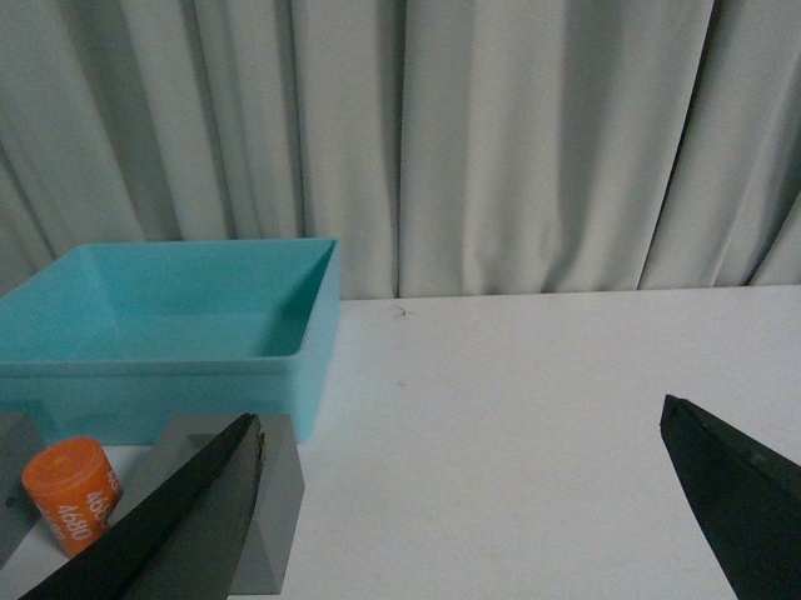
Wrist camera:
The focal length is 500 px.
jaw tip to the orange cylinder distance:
0.32m.
